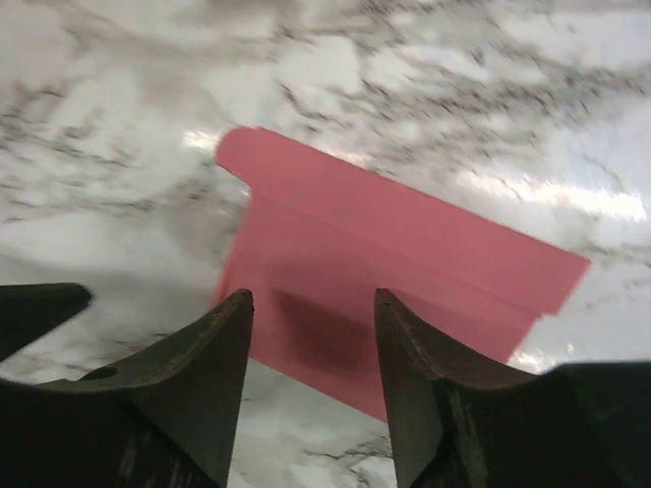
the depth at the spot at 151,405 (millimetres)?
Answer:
about 65 mm
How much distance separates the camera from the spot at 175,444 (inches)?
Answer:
about 3 in
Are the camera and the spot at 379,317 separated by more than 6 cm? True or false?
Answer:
true
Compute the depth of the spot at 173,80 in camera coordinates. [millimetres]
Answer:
about 210 mm
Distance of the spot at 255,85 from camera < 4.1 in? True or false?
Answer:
false
